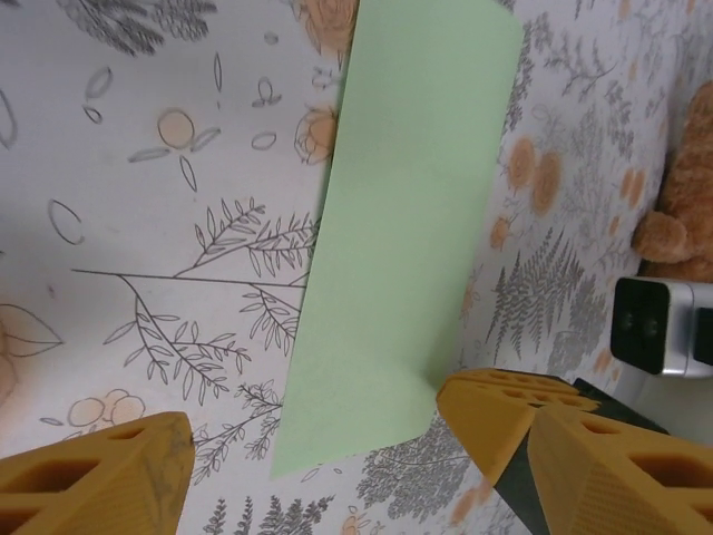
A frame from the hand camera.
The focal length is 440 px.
Give the lateral move that would center the gripper on the pale green sheet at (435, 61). Answer: Close to 2.9 cm right.
From the hand camera, give the pale green sheet's vertical offset from the gripper centerline. Answer: Moving 7.1 cm up aligns it.
How far forward is the pale green sheet, measured from the fingertips along where the gripper points? Answer: Around 11.8 cm to go.
